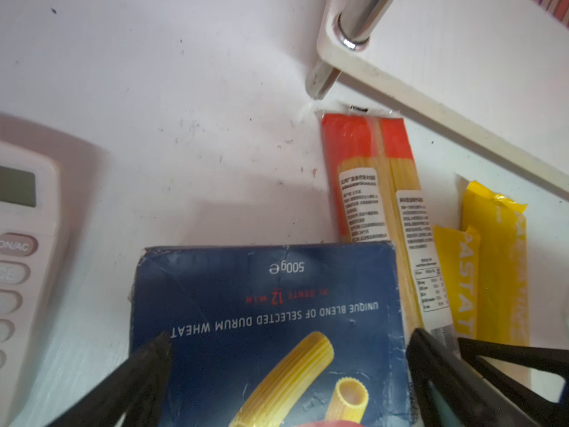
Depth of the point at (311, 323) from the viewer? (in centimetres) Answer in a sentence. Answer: The point at (311, 323) appears at a camera distance of 12.6 cm.
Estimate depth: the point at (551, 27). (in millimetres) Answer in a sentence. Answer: The point at (551, 27) appears at a camera distance of 272 mm.
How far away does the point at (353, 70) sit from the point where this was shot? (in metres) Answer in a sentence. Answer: The depth of the point at (353, 70) is 0.183 m.
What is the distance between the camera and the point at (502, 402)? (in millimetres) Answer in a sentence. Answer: The camera sees the point at (502, 402) at a depth of 61 mm.
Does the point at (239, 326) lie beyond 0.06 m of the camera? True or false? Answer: true
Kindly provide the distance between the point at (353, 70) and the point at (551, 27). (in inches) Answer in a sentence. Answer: Measured point to point, the point at (353, 70) and the point at (551, 27) are 11.6 in apart.
